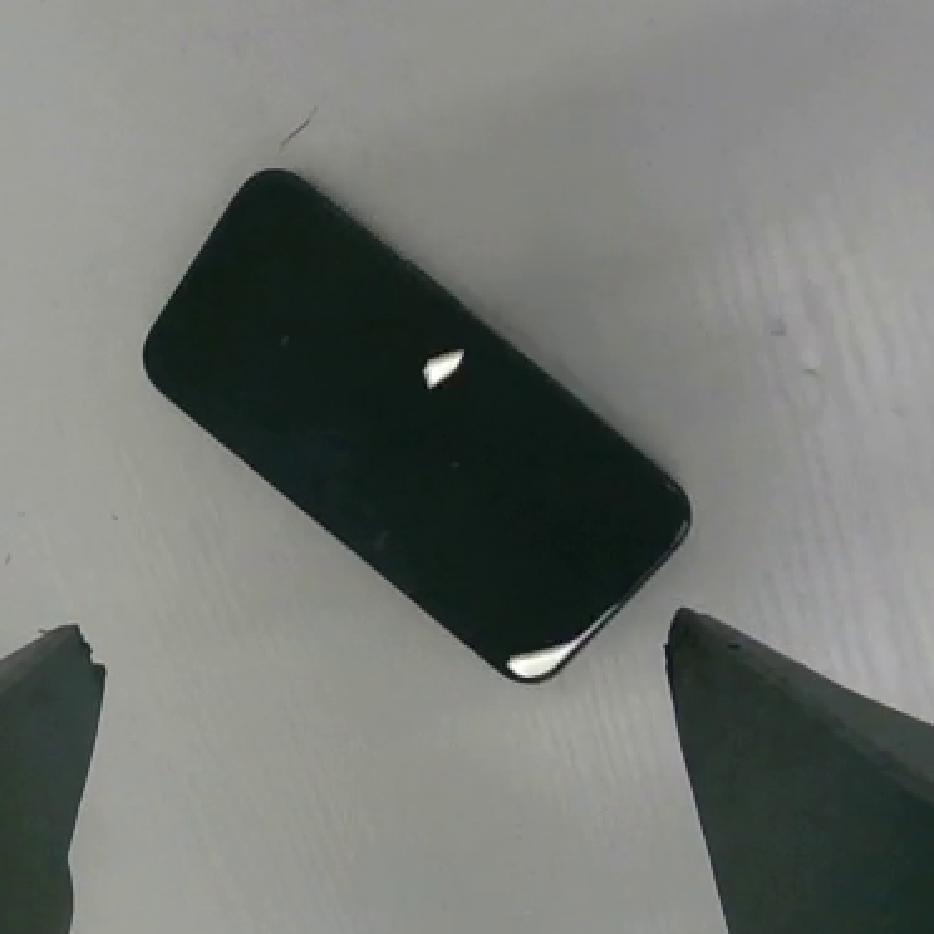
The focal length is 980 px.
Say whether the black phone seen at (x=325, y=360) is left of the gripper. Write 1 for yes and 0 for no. 1
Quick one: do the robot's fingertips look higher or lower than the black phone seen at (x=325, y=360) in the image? lower
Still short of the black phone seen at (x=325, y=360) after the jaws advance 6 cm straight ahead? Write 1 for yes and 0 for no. 1
